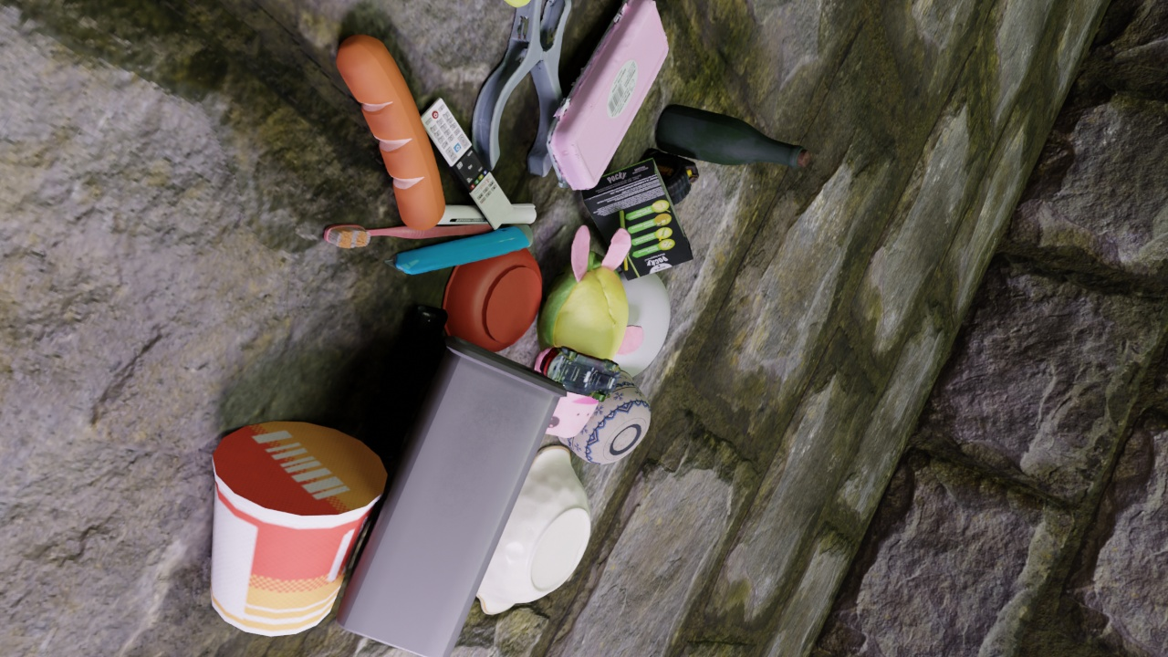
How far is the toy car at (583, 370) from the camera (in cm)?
81.2
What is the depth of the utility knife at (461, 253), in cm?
74.7
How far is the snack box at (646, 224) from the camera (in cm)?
91.1
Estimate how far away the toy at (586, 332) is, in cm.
88.2
